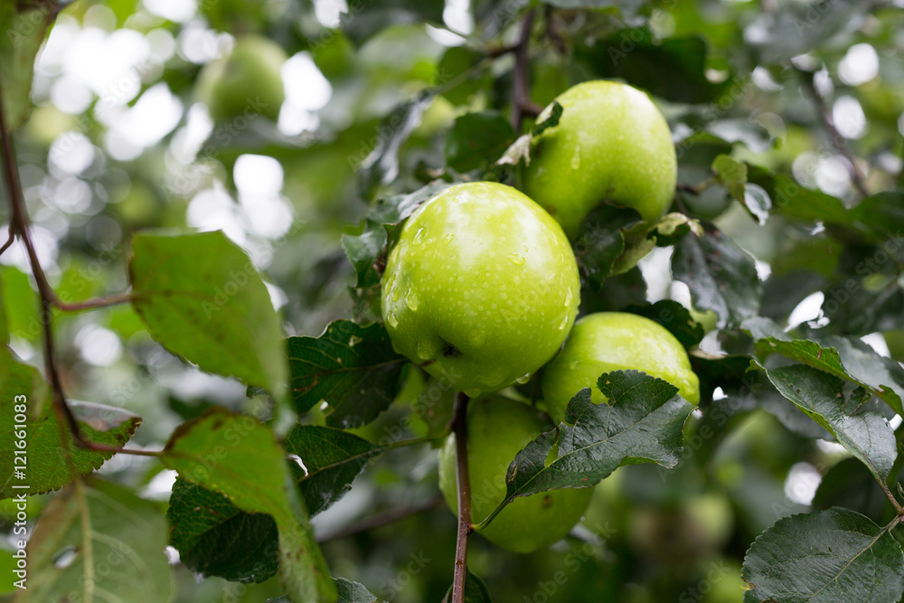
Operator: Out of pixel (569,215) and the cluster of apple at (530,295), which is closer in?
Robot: cluster of apple at (530,295)
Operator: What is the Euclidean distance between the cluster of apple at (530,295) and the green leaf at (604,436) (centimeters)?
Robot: 5.5
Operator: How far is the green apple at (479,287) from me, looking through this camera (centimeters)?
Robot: 30.8
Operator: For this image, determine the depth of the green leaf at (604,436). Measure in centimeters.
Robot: 32.1
